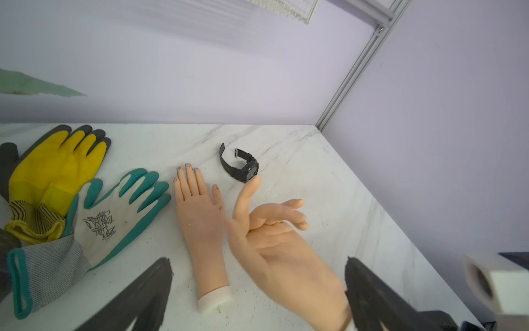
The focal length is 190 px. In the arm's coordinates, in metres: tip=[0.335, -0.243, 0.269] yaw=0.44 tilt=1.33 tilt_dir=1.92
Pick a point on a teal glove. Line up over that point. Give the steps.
Teal glove: at (114, 212)
Going straight down, the gripper lands: below the picture
Offset right in the picture ≈ -0.167 m
Offset up in the picture ≈ 0.136 m
Picture right, in the arm's axes = (cos(yaw), sin(yaw)) = (cos(0.44), sin(0.44)) = (0.905, 0.426)
Picture up, in the arm's axes = (-sin(yaw), cos(yaw)) = (-0.426, 0.905)
Move = offset right * picture right + offset up * picture up = -0.167 * (0.905, 0.426) + 0.136 * (-0.426, 0.905) = (-0.209, 0.052) m
Target = tip + move = (0.335, -0.243) + (-0.209, 0.052) = (0.126, -0.191) m
Distance to move = sqrt((-0.209)^2 + 0.052^2) = 0.215 m
Already lined up (within 0.02 m)? 0.215 >= 0.02, so no
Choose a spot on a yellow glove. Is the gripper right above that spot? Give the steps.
Yellow glove: at (54, 166)
Going straight down, the gripper lands: below the picture
Offset right in the picture ≈ -0.284 m
Offset up in the picture ≈ 0.190 m
Picture right, in the arm's axes = (cos(yaw), sin(yaw)) = (cos(0.44), sin(0.44)) = (0.905, 0.426)
Picture up, in the arm's axes = (-sin(yaw), cos(yaw)) = (-0.426, 0.905)
Move = offset right * picture right + offset up * picture up = -0.284 * (0.905, 0.426) + 0.190 * (-0.426, 0.905) = (-0.338, 0.051) m
Target = tip + move = (0.335, -0.243) + (-0.338, 0.051) = (-0.003, -0.192) m
Distance to move = sqrt((-0.338)^2 + 0.051^2) = 0.342 m
Lined up (within 0.02 m)? 0.342 >= 0.02, so no
